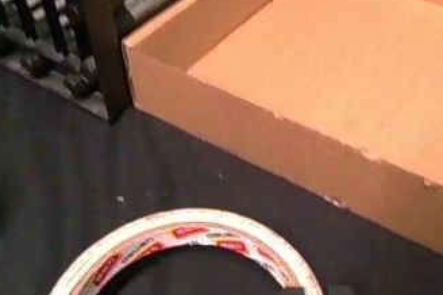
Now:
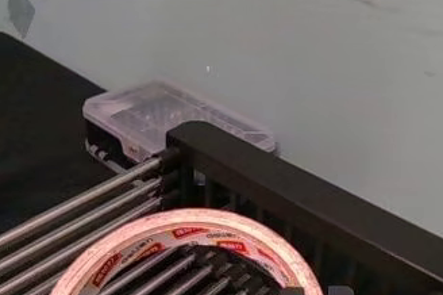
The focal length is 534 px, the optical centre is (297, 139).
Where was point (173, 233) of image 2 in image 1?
moved
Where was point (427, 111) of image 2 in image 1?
out of view
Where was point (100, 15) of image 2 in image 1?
out of view
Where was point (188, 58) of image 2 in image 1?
out of view
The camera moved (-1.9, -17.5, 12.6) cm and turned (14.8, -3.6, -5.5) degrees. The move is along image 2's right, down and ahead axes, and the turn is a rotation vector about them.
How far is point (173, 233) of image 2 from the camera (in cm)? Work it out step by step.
Match in image 1: it moved, so can't triangulate
Estimated depth ≈ 19.8 cm
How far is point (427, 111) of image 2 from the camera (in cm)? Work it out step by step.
Match in image 1: out of view, so can't triangulate
Estimated depth ≈ 35.7 cm
